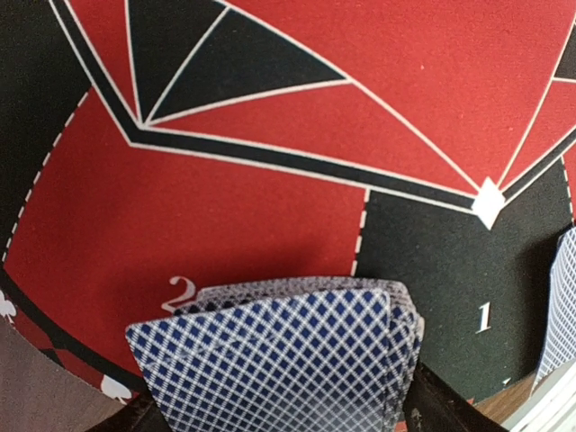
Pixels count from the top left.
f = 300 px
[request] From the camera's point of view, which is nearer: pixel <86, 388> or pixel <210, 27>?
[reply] pixel <210, 27>
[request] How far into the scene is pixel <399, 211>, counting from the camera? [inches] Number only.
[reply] 3.4
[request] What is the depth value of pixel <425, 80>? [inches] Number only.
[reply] 3.0
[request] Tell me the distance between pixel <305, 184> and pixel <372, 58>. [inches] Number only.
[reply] 1.6
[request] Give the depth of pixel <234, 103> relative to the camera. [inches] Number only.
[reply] 3.0
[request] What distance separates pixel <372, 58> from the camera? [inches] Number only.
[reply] 2.9
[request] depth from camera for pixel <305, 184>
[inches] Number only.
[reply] 3.2
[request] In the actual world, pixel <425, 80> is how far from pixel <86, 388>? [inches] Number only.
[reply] 6.8
